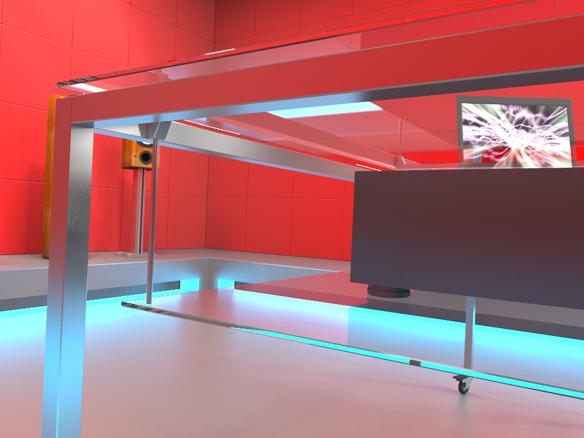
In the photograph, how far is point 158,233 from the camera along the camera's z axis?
4.44m

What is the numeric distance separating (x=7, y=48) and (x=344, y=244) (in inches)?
109

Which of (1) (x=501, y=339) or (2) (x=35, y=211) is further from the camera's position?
(2) (x=35, y=211)

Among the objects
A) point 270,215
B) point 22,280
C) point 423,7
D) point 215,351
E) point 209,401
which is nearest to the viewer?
point 209,401

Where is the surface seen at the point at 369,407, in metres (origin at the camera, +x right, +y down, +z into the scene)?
(0.24, 0.58, 1.57)

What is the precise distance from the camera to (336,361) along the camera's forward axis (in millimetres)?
2064

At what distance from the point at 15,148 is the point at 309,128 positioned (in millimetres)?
3345

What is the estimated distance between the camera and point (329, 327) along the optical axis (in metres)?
0.44

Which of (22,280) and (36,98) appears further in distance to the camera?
(36,98)

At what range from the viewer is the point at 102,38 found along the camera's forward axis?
390cm

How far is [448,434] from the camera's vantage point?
1387 millimetres

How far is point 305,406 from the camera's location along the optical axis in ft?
5.08

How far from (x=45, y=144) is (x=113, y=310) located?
1.41 metres

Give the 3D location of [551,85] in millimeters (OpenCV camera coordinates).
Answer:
(200, -103, 389)

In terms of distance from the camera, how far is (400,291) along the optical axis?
0.63 m

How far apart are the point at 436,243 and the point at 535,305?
16cm

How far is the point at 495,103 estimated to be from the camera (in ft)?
1.49

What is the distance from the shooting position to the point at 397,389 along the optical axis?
175cm

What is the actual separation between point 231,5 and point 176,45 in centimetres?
72

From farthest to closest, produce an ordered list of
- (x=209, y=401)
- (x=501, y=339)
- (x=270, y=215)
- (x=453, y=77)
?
(x=270, y=215) > (x=209, y=401) > (x=501, y=339) > (x=453, y=77)

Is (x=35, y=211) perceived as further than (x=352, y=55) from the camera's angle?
Yes

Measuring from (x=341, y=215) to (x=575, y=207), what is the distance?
143 inches

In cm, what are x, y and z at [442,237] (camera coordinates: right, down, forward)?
(17, 2, 58)
